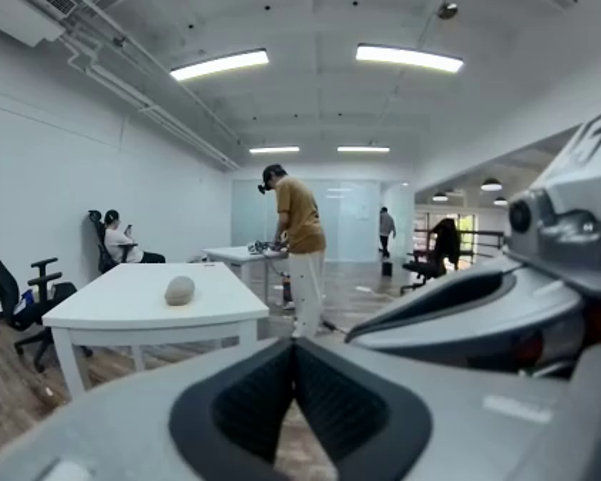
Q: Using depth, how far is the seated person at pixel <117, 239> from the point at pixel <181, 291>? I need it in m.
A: 2.43m
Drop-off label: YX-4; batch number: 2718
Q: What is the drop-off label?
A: YX-4
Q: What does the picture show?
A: A robot gripper's view of a bright office-like room with white tables, office chairs and a few people.
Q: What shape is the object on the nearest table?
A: Oval
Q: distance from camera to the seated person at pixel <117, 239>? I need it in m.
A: 2.08m
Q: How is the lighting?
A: The room is brightly lit by ceiling lights.
